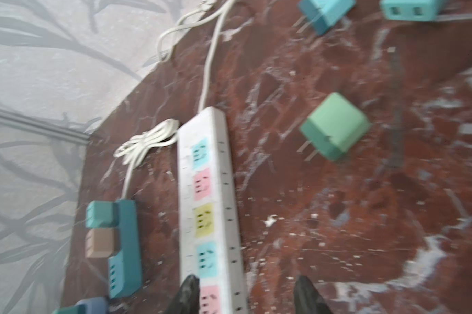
To be level with the white power strip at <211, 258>, the gripper must still advance 12.2 cm.
Moving straight along its axis, the tool tip reaches the level of the green plug at <337, 123> after 13.0 cm.
With the gripper as reference, the white power strip sits to the left.
To bring the jaws onto the green plug at <337, 123> vertically in the wrist view, the gripper should travel 1.7 cm up.
Measured left/right from the fingertips, the green plug at <337, 123> sits 8.5 cm to the right.
